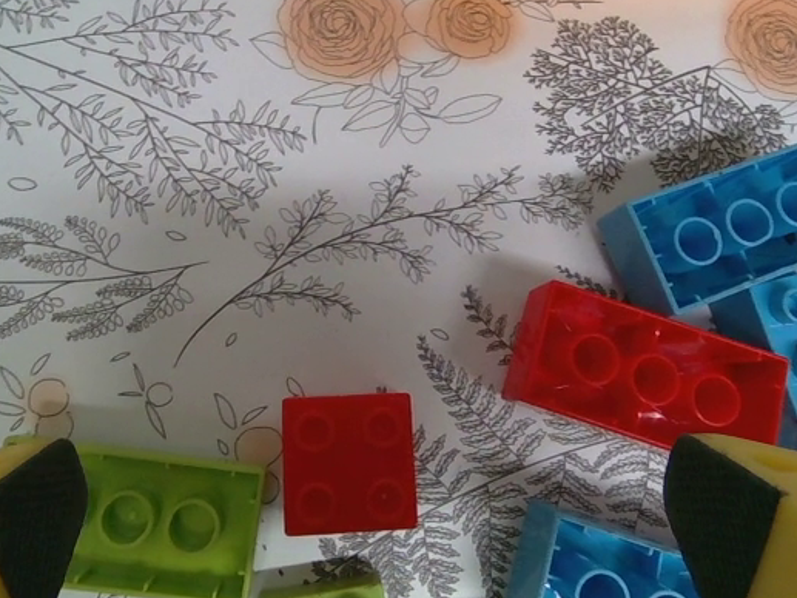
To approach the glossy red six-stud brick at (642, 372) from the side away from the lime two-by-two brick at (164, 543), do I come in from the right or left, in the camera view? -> right
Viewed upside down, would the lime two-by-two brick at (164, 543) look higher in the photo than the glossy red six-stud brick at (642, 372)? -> yes
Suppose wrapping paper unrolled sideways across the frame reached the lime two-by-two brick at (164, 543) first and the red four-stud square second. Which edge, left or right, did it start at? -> left
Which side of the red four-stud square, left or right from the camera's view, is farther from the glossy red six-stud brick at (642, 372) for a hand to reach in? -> left
